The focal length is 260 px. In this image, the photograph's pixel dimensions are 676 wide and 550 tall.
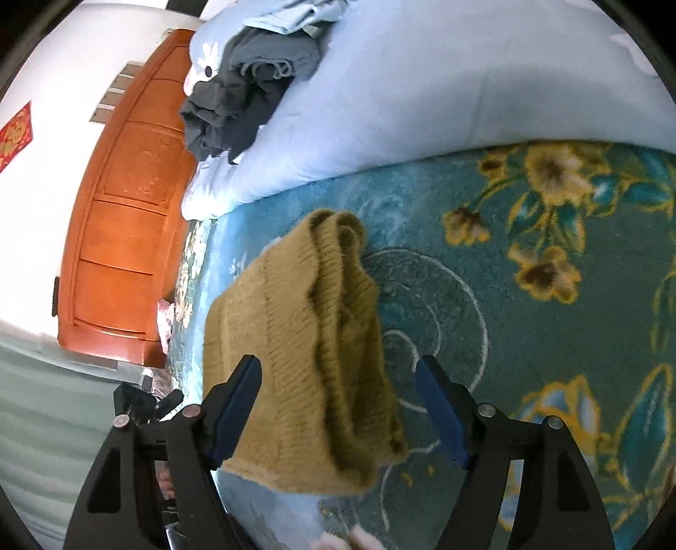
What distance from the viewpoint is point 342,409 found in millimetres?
128

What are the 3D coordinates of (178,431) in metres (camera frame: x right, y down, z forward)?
(-0.049, 0.044, 0.061)

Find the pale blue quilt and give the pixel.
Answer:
[422,93]

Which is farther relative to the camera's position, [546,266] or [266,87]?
[266,87]

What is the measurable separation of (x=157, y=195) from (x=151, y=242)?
0.628ft

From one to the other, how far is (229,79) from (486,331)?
47.8cm

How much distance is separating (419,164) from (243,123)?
0.34 m

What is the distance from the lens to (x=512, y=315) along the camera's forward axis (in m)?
0.11

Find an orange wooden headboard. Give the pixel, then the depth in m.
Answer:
(126, 211), 0.752 m

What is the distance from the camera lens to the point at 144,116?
0.69 metres

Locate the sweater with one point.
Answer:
(304, 351)

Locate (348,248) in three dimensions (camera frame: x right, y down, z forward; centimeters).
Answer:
(0.8, -2.7, 17.2)

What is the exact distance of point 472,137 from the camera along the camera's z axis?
125 millimetres

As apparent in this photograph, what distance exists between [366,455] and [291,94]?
43.2 cm

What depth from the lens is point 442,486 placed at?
0.368 ft

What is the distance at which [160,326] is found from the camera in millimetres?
885

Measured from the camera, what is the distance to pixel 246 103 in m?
0.33

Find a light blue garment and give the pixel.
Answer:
(295, 16)

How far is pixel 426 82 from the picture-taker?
0.12m

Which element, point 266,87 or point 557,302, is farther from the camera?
point 266,87

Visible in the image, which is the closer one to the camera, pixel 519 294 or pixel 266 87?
pixel 519 294
